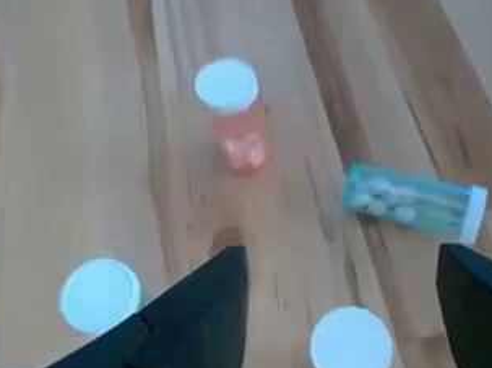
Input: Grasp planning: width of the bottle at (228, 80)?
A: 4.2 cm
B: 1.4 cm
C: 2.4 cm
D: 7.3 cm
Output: C
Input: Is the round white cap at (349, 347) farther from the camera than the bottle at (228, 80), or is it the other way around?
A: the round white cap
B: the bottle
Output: B
